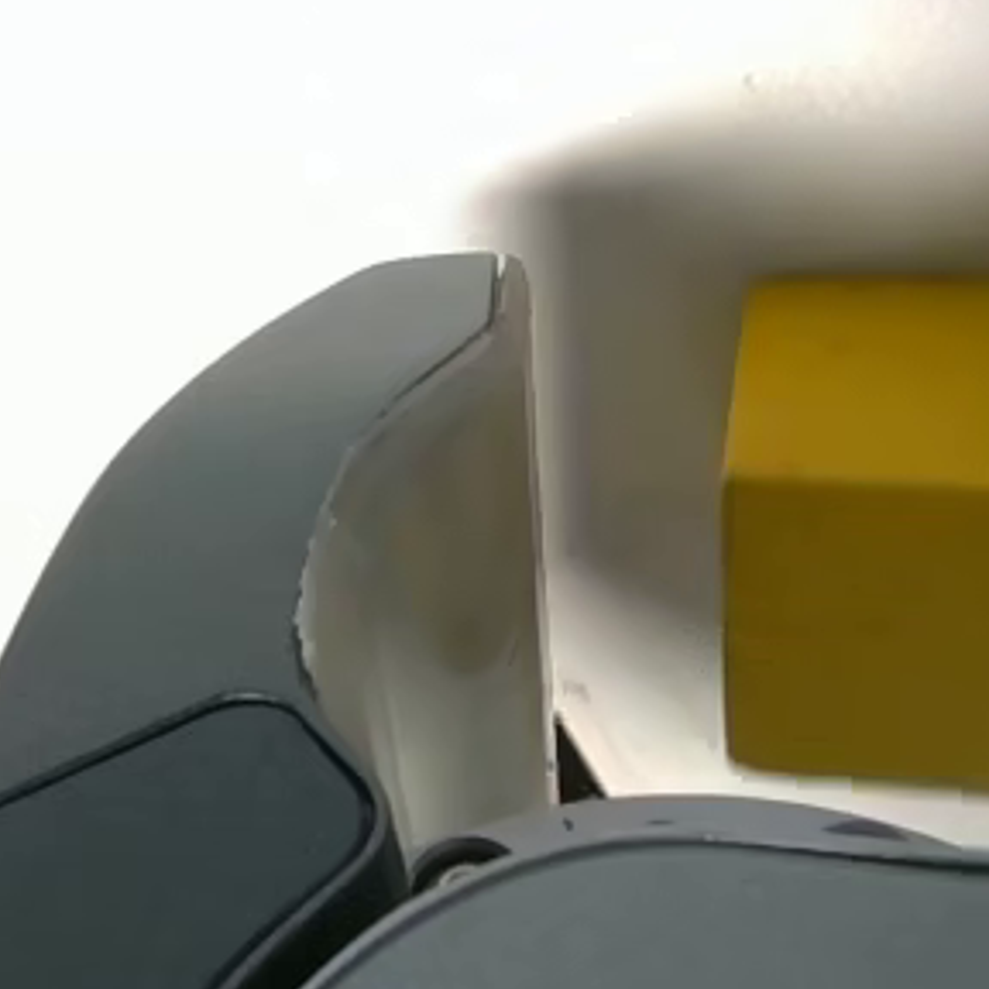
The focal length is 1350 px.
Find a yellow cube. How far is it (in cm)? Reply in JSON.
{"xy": [946, 485], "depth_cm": 11.7}
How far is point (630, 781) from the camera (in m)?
0.209
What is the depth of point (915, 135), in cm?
14.3
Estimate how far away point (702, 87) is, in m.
0.145
